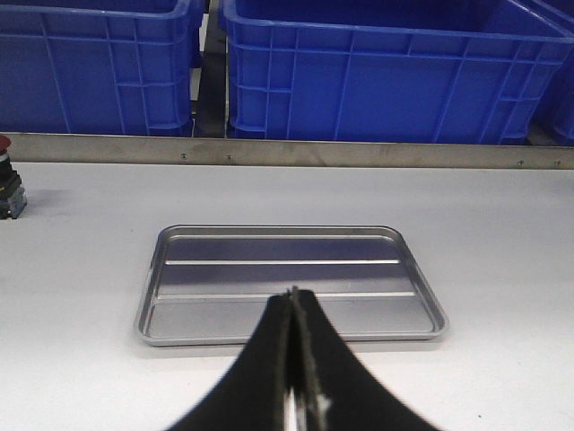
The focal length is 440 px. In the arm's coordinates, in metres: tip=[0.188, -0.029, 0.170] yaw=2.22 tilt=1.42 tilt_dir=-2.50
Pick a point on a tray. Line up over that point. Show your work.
Tray: pixel (270, 248)
Spot straight below the gripper: below the image
Offset right in the image ≈ -0.014 m
Offset up in the image ≈ 0.268 m
Image right, in the arm's axes = (cos(yaw), sin(yaw)) = (cos(2.22), sin(2.22)) = (-0.605, 0.797)
Image up, in the arm's axes = (-sin(yaw), cos(yaw)) = (-0.797, -0.605)
Move = offset right * image right + offset up * image up = -0.014 * (-0.605, 0.797) + 0.268 * (-0.797, -0.605) = (-0.205, -0.173) m
Target = tip + move = (0.188, -0.029) + (-0.205, -0.173) = (-0.017, -0.202) m
Length of the move = sqrt((-0.205)^2 + (-0.173)^2) = 0.268 m
Already lined up (within 0.02 m)? 0.268 >= 0.02, so no
